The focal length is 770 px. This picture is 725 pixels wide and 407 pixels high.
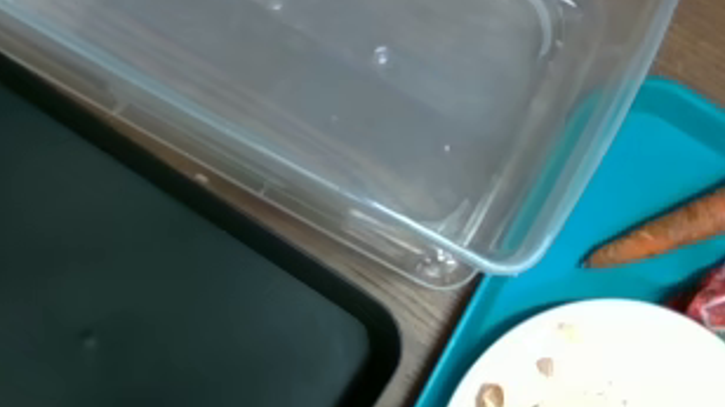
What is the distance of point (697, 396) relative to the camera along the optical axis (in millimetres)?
396

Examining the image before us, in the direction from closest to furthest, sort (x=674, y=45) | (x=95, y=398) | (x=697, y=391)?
(x=95, y=398) → (x=697, y=391) → (x=674, y=45)

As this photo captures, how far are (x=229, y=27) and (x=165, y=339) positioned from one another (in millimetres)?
165

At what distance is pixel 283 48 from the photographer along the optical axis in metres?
0.41

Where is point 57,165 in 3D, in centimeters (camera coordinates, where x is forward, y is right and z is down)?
(38.6, -15.4, -1.9)

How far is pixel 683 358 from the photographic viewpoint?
396mm

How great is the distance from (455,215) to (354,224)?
58 mm

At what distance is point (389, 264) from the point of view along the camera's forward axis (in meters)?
0.40

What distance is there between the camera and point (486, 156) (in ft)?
1.36

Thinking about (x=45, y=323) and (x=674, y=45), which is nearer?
(x=45, y=323)

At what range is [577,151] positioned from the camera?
1.058ft

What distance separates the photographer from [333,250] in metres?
0.40

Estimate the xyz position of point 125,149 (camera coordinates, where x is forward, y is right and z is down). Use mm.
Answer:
(388, -120, -27)

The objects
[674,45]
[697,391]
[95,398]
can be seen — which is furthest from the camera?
[674,45]

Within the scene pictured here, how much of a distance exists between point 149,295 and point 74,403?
0.214ft

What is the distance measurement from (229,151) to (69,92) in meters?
0.09

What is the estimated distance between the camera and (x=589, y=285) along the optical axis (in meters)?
0.41

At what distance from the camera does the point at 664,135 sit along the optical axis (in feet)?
1.41

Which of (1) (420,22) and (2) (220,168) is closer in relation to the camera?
(2) (220,168)

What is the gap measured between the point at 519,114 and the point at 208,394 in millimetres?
220

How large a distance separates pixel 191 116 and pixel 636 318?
0.804ft

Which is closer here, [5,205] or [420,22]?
[5,205]

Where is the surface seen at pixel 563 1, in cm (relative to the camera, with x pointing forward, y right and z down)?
(43.0, 10.9, -10.9)
